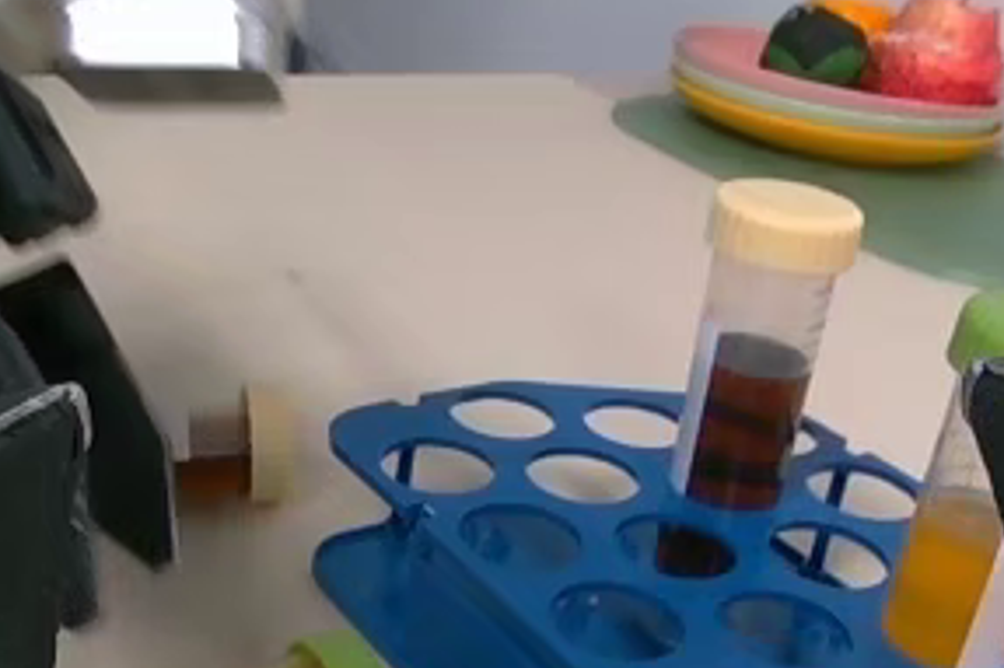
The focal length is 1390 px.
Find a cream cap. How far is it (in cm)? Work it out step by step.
Pixel: (771, 222)
Opposite edges: (715, 212), (859, 241)
Size in pixels = sqrt((859 - 715)^2 + (241 - 212)^2) = 147 px
True size ≈ 3.2 cm
Depth = focal length * true size / size in pixels = 1390 * 3.2 / 147 = 30.3 cm
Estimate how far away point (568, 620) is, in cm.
29.2
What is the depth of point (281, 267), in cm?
56.1
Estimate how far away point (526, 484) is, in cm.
33.0
